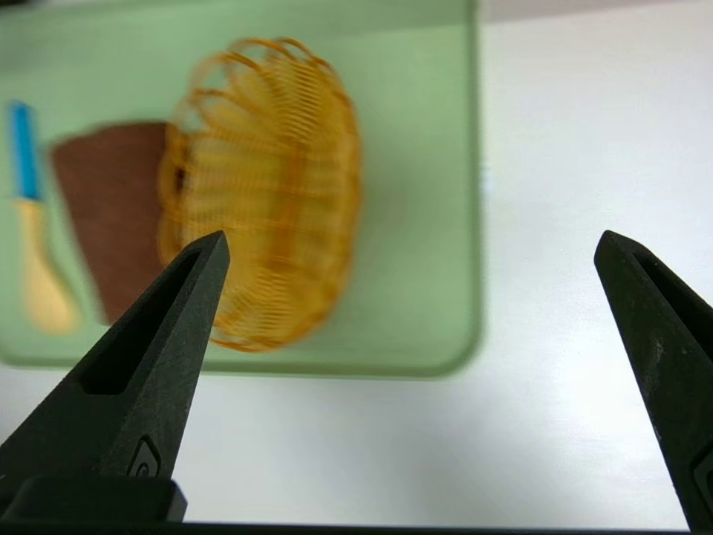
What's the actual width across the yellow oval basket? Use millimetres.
123 mm.

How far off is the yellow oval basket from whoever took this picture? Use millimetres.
309 mm.

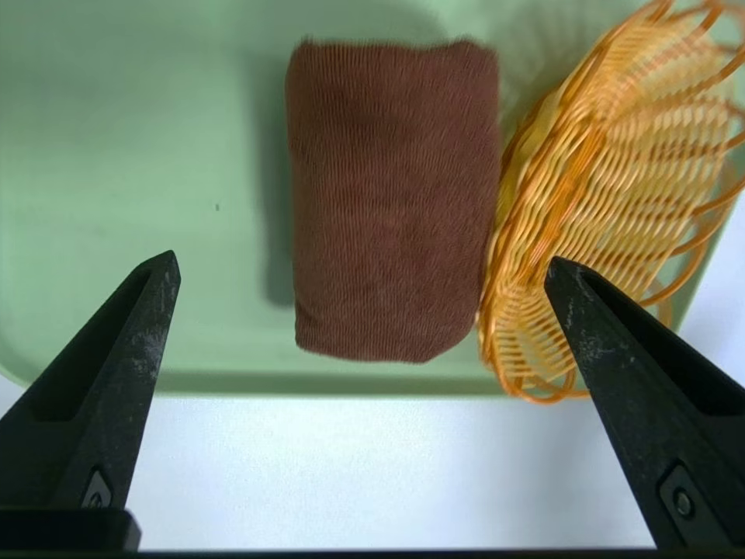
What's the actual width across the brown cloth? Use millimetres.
80 mm.

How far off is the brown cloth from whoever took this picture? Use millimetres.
165 mm.

